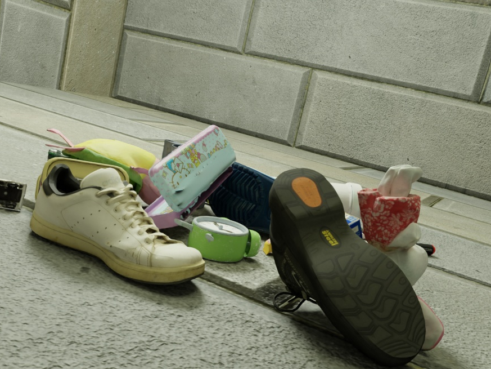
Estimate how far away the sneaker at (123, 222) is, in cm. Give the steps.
Edges: (37, 183), (204, 262)
True span across the line of sight ~ 21.6 cm
Span in the image = sqrt((204 - 37)**2 + (262 - 183)**2) = 185 px
Focal length ~ 520 px
Distance from the camera = focal length * true span / span in the image = 520 * 21.6 / 185 = 60.7 cm
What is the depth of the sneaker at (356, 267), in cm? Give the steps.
Edges: (270, 188), (411, 360)
True span across the line of sight ~ 24.7 cm
Span in the image = sqrt((411 - 270)**2 + (360 - 188)**2) = 222 px
Distance from the camera = focal length * true span / span in the image = 520 * 24.7 / 222 = 57.9 cm
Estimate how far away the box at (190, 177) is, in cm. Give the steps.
Edges: (145, 209), (231, 146)
True span across the line of sight ~ 16.4 cm
Span in the image = sqrt((231 - 145)**2 + (209 - 146)**2) = 107 px
Distance from the camera = focal length * true span / span in the image = 520 * 16.4 / 107 = 79.7 cm
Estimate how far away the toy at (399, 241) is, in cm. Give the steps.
Edges: (397, 165), (423, 350)
True span across the line of sight ~ 21.6 cm
Span in the image = sqrt((423 - 397)**2 + (350 - 165)**2) = 187 px
Distance from the camera = focal length * true span / span in the image = 520 * 21.6 / 187 = 60.1 cm
